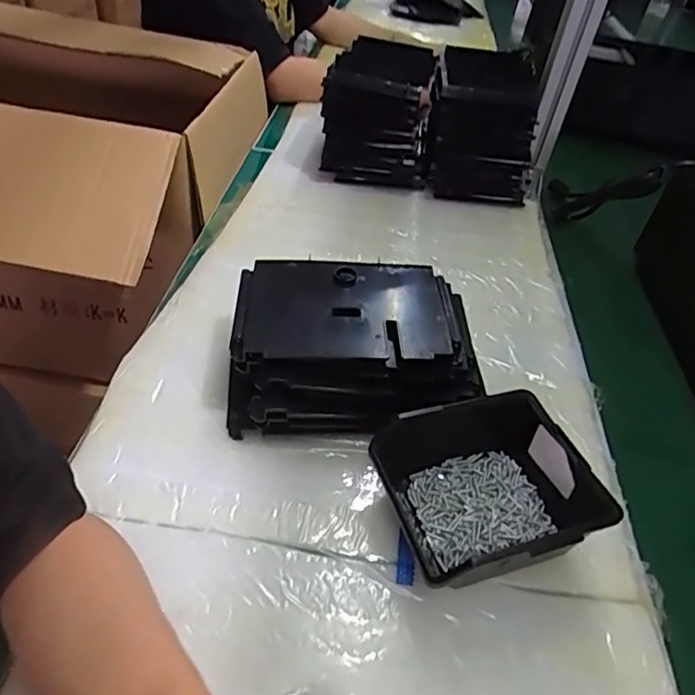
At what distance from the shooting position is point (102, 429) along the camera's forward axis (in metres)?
0.47

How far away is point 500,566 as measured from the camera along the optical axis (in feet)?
1.31

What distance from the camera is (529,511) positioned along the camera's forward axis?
1.393 ft

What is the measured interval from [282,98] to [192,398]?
29.81 inches

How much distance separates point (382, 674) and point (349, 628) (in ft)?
0.11

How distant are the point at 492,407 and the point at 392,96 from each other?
486 millimetres

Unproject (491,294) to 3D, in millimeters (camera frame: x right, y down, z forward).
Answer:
(160, -59, 648)

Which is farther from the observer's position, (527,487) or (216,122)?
(216,122)

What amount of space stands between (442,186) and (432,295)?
0.38 m

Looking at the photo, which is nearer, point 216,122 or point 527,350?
point 527,350

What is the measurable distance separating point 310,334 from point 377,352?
0.06 meters

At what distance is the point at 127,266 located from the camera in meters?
0.59

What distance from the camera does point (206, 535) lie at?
1.336ft

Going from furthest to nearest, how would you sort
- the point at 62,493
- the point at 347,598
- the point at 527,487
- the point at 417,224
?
the point at 417,224 → the point at 527,487 → the point at 347,598 → the point at 62,493

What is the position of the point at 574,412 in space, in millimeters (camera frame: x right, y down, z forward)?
(199, 58, 513)

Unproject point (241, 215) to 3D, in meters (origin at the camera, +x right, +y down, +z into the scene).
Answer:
(-0.139, -0.174, 0.766)

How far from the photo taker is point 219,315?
0.57 metres

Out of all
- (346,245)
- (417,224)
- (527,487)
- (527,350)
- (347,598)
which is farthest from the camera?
(417,224)

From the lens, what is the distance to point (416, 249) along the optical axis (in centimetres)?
73.2

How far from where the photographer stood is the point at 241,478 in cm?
44.3

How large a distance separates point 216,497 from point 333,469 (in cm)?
9.1

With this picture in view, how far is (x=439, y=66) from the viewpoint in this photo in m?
0.82

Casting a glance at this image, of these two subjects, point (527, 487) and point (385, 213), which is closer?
point (527, 487)
